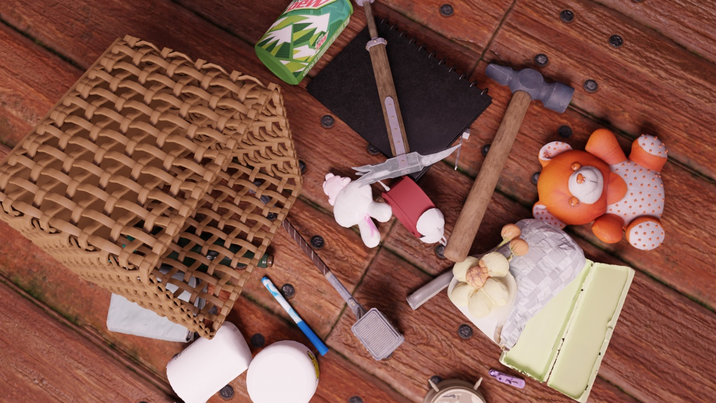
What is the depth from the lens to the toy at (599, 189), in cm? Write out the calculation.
Opposite edges: (537, 190), (664, 190)
Actual size across the line of sight ~ 17.6 cm
Apparent size = 664 - 537 = 127 px
Focal length ~ 510 px
Depth = focal length * actual size / apparent size = 510 * 17.6 / 127 = 70.7 cm
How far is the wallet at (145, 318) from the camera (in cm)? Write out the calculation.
Opposite edges: (107, 317), (194, 333)
Actual size across the line of sight ~ 12.6 cm
Apparent size = sqrt((194 - 107)**2 + (333 - 317)**2) = 88 px
Depth = focal length * actual size / apparent size = 510 * 12.6 / 88 = 73.0 cm
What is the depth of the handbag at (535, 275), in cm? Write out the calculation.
Opposite edges: (535, 219), (510, 349)
Actual size across the line of sight ~ 17.5 cm
Apparent size = sqrt((535 - 510)**2 + (349 - 219)**2) = 132 px
Depth = focal length * actual size / apparent size = 510 * 17.5 / 132 = 67.6 cm
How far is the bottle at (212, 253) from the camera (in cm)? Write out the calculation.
Opposite edges: (179, 238), (268, 267)
Actual size across the line of sight ~ 13.5 cm
Apparent size = sqrt((268 - 179)**2 + (267 - 238)**2) = 94 px
Depth = focal length * actual size / apparent size = 510 * 13.5 / 94 = 73.2 cm
